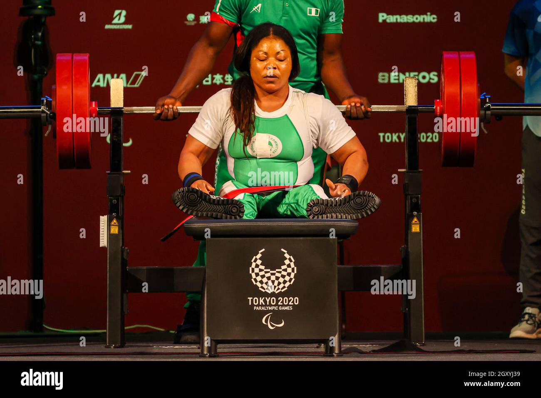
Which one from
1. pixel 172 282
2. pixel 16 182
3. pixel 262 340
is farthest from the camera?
pixel 16 182

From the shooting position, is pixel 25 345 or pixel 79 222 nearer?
pixel 25 345

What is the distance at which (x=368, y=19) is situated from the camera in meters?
4.84

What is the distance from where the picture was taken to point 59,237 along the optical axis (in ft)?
15.9

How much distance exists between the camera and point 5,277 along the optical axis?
4.82 m

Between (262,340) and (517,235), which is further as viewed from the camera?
(517,235)

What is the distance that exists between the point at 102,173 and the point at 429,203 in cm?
197

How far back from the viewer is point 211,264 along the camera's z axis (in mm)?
2768

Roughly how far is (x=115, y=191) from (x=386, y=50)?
2.16 m

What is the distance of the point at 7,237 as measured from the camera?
4.82 metres

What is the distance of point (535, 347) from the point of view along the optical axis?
3340 mm

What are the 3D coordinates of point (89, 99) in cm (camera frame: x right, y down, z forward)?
(-76, -42, 338)

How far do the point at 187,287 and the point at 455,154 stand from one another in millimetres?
1267

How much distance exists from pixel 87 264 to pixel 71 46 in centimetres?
131

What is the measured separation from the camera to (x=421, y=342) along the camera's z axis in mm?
3295

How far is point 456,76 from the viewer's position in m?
3.38

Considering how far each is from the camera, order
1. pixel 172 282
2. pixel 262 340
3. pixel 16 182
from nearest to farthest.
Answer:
pixel 262 340
pixel 172 282
pixel 16 182

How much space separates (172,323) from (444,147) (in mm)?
2193

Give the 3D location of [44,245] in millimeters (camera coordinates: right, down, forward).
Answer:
(-1350, 278, 4836)

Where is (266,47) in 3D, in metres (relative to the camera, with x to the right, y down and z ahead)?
(-0.02, -0.63, 3.36)

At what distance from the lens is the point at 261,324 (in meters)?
2.76

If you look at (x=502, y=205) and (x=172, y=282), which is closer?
(x=172, y=282)

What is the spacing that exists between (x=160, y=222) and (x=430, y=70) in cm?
186
